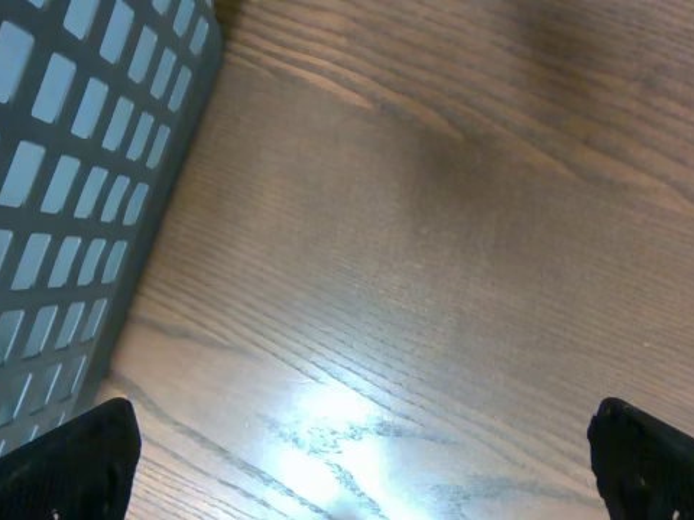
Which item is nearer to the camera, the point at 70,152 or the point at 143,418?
the point at 70,152

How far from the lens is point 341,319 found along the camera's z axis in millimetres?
308

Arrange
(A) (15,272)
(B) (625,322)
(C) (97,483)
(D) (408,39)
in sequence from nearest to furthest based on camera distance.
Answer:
(C) (97,483)
(A) (15,272)
(B) (625,322)
(D) (408,39)

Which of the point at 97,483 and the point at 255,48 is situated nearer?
the point at 97,483

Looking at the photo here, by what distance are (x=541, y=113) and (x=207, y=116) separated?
8.82 inches

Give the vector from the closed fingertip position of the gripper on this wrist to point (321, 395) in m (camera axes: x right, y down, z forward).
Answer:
(-0.018, 0.054, 0.212)

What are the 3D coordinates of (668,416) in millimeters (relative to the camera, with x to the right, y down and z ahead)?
(193, 94, 274)

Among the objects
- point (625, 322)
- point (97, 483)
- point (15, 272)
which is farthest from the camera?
point (625, 322)

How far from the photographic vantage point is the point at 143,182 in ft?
0.910

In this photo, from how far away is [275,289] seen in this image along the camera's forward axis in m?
0.315

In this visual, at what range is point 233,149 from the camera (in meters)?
0.326

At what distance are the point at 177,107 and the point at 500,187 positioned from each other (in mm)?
204

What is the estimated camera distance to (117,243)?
0.897ft

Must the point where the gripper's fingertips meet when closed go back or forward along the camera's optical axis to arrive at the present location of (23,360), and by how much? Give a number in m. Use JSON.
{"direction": "forward", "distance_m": 0.130}

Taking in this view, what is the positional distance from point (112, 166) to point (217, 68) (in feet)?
0.408

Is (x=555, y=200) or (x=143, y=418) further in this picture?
(x=143, y=418)

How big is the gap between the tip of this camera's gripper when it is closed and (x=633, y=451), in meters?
0.051

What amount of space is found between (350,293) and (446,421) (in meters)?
0.101

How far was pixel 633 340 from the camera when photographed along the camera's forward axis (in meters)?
0.279

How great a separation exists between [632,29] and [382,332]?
0.249m

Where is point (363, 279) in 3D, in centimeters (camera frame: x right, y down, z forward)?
(1.1, 1.3, 30.7)

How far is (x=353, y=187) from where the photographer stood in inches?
12.25

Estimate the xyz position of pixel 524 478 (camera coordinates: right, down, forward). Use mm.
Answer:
(109, 135, 284)

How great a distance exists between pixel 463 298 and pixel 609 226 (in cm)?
10.0

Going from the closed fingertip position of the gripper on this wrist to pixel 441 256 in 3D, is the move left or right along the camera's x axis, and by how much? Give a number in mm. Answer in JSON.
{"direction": "right", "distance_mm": 59}

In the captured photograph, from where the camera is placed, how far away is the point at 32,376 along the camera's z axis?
9.37 inches

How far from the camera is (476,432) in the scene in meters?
0.290
